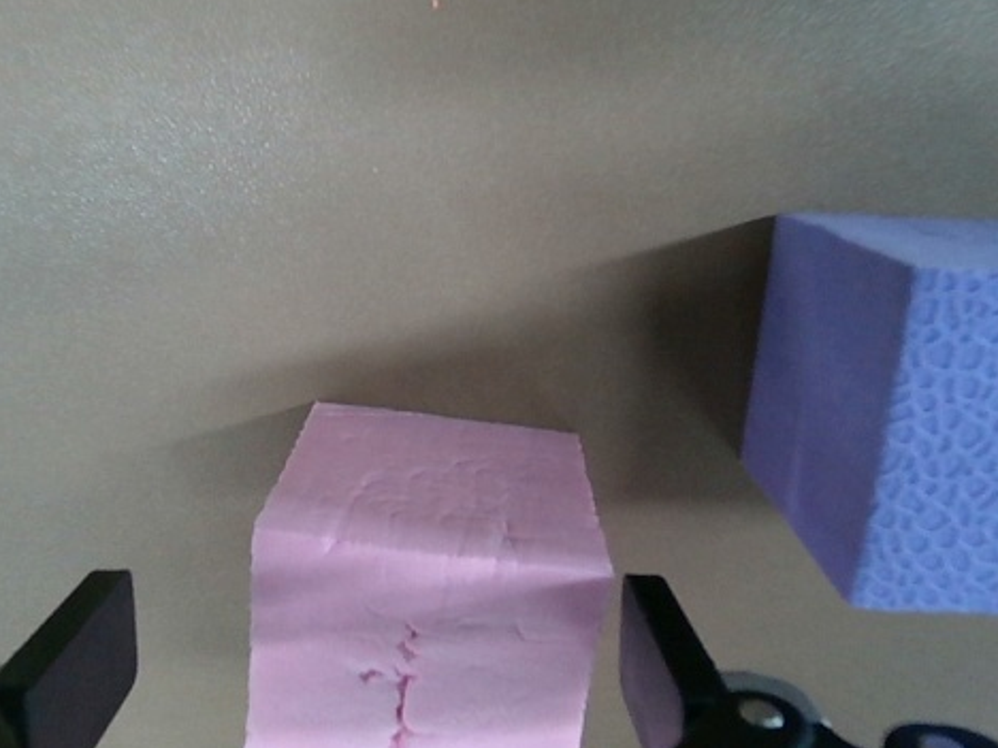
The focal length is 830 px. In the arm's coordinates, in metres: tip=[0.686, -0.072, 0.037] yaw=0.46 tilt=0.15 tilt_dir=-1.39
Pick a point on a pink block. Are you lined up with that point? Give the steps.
Pink block: pixel (423, 612)
Spot straight below the gripper: (377, 621)
Offset right in the image: about 0.010 m
Offset up in the image: about 0.014 m
Image right, in the arm's axes = (cos(yaw), sin(yaw)) = (cos(0.46), sin(0.46)) = (0.896, 0.444)
Image up, in the arm's axes = (-sin(yaw), cos(yaw)) = (-0.444, 0.896)
Move = offset right * image right + offset up * image up = 0.010 * (0.896, 0.444) + 0.014 * (-0.444, 0.896) = (0.003, 0.017) m
Goal = tip + move = (0.686, -0.072) + (0.003, 0.017) = (0.689, -0.055) m
Length of the move = sqrt(0.003^2 + 0.017^2) = 0.017 m
Lined up (within 0.02 m)? 0.017 < 0.02, so yes
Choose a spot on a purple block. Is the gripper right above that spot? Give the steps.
Purple block: pixel (932, 408)
Spot straight below the gripper: (377, 621)
Offset right in the image: about 0.091 m
Offset up in the image: about 0.052 m
Image right, in the arm's axes = (cos(yaw), sin(yaw)) = (cos(0.46), sin(0.46)) = (0.896, 0.444)
Image up, in the arm's axes = (-sin(yaw), cos(yaw)) = (-0.444, 0.896)
Move = offset right * image right + offset up * image up = 0.091 * (0.896, 0.444) + 0.052 * (-0.444, 0.896) = (0.058, 0.087) m
Goal = tip + move = (0.686, -0.072) + (0.058, 0.087) = (0.744, 0.015) m
Length of the move = sqrt(0.058^2 + 0.087^2) = 0.105 m
Lined up (within 0.02 m)? 0.105 >= 0.02, so no
